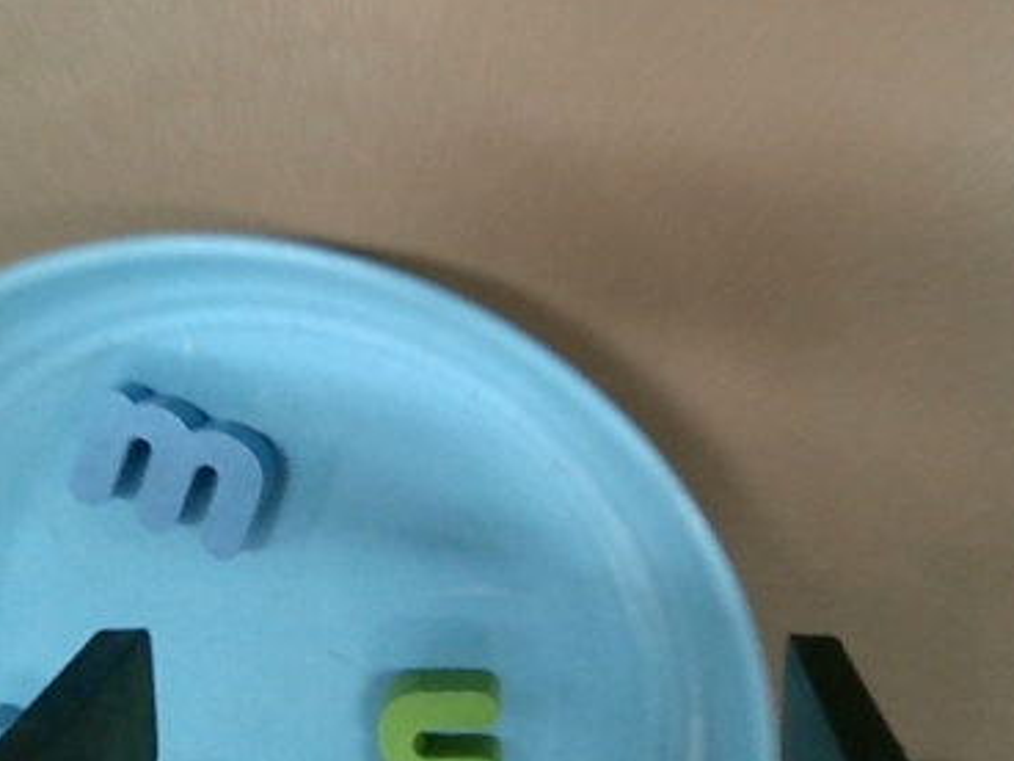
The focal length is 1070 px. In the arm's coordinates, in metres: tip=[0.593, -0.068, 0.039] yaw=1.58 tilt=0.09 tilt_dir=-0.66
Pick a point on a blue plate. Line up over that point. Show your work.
Blue plate: pixel (475, 445)
Spot straight below the gripper: (495, 570)
Gap right in the picture ≈ -0.003 m
Gap up in the picture ≈ 0.026 m
Picture right, in the arm's axes = (cos(yaw), sin(yaw)) = (cos(1.58), sin(1.58)) = (-0.009, 1.000)
Picture up, in the arm's axes = (-sin(yaw), cos(yaw)) = (-1.000, -0.009)
Move = gap right × picture right + gap up × picture up = -0.003 × (-0.009, 1.000) + 0.026 × (-1.000, -0.009) = (-0.026, -0.003) m
New position = tip + move = (0.593, -0.068) + (-0.026, -0.003) = (0.567, -0.071) m
Length of the move = √((-0.026)² + (-0.003)²) = 0.026 m
Already lined up (within 0.02 m)? 0.026 ≥ 0.02, so no
